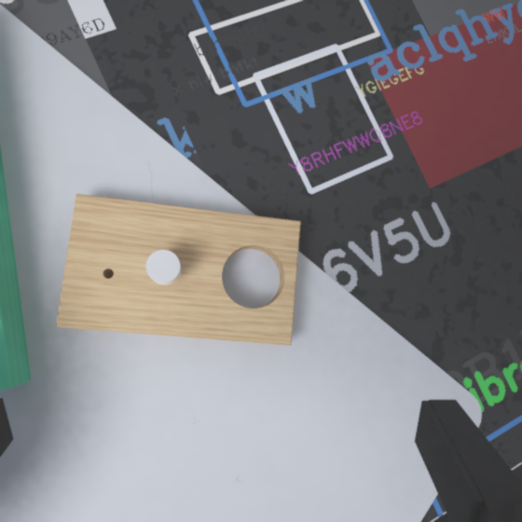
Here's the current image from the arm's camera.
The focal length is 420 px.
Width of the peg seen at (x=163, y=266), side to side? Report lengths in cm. Approx. 1.3 cm
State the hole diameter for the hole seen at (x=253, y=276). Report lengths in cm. Approx. 2.9 cm
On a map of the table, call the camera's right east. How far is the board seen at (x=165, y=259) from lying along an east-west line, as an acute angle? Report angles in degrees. Approx. 5°
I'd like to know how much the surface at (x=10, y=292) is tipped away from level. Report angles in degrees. Approx. 90°
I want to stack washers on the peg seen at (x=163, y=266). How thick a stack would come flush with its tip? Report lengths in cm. Approx. 1.3 cm
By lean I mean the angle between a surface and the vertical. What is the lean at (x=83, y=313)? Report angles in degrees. Approx. 90°
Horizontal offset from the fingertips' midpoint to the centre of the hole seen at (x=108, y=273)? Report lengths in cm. Approx. 5.8 cm
